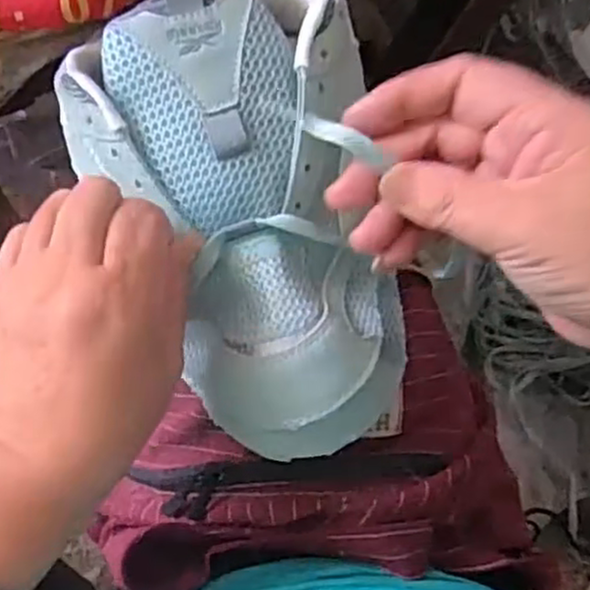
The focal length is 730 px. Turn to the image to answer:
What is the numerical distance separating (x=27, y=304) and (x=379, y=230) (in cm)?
14.3

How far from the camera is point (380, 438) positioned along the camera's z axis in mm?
359

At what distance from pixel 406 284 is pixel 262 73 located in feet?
0.450

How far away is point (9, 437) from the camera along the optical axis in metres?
0.269

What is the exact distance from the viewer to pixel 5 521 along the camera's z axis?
251mm

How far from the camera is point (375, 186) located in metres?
0.305

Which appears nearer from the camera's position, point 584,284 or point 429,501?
point 584,284

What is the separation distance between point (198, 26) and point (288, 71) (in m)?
0.042

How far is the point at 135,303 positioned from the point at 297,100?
0.116 m

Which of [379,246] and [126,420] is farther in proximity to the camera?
[379,246]

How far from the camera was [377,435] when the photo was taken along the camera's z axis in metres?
0.359

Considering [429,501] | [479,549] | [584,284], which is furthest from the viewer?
[479,549]

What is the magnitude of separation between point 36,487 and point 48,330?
0.192 ft

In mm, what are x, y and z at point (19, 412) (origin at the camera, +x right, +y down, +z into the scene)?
(-106, 45, 269)

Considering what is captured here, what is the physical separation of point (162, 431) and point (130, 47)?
18.6 cm

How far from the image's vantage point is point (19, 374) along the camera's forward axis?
0.886 ft

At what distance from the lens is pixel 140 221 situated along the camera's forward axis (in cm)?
28.5

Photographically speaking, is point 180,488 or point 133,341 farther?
point 180,488

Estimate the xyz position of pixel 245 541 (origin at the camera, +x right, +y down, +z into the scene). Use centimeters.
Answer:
(-2.4, 12.1, 34.8)

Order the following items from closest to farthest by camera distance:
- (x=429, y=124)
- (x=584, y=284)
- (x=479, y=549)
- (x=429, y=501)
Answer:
(x=584, y=284) → (x=429, y=124) → (x=429, y=501) → (x=479, y=549)

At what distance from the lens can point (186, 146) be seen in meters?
0.314

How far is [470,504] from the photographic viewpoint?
0.375 metres

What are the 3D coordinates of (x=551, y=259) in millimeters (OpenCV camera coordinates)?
(87, -11, 265)
